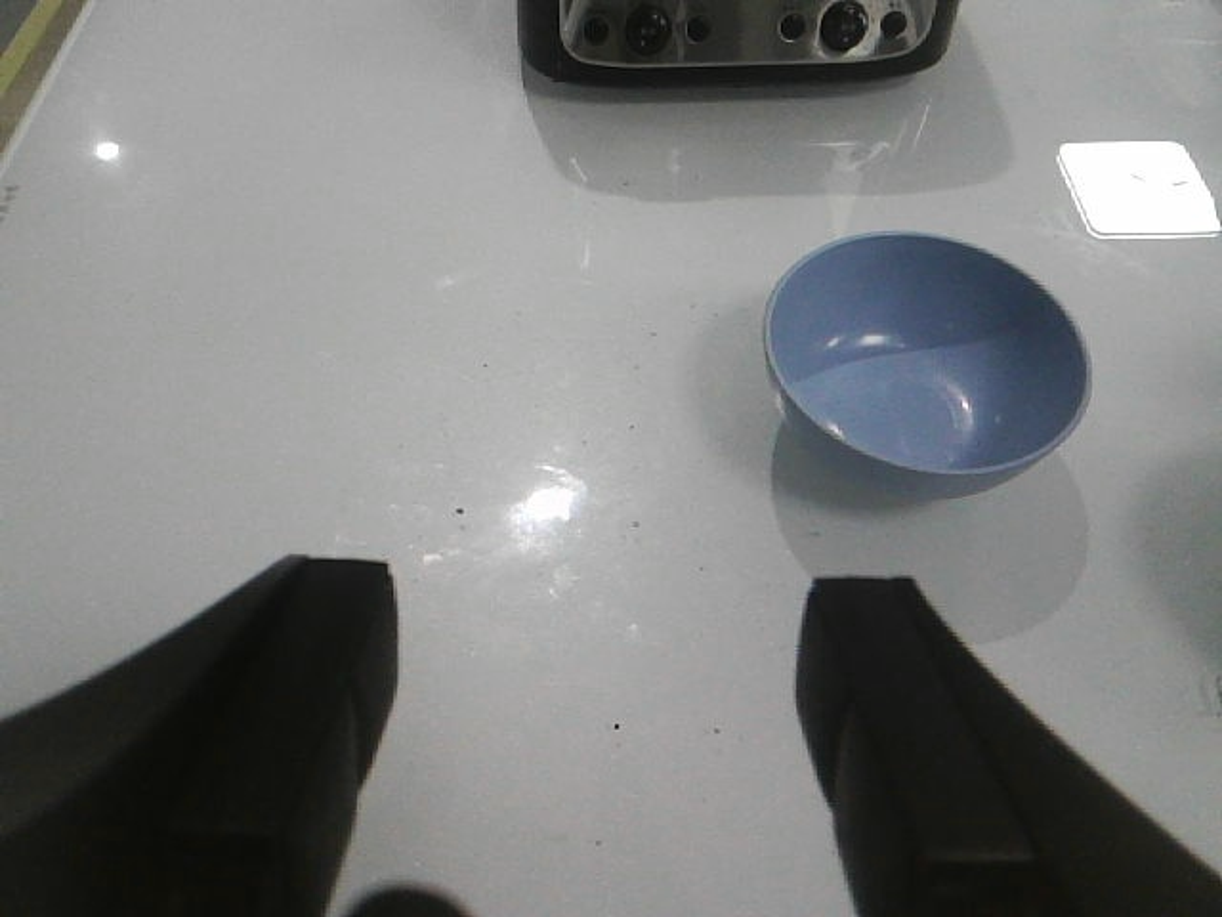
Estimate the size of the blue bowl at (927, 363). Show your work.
Physical size ≈ 13.2 cm
Opposite edges: (769, 314), (1079, 417)
Size in pixels = √((1079 - 769)² + (417 - 314)²) = 327 px
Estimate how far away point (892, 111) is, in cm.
58.4
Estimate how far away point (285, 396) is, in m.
0.454
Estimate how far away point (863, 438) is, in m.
0.435
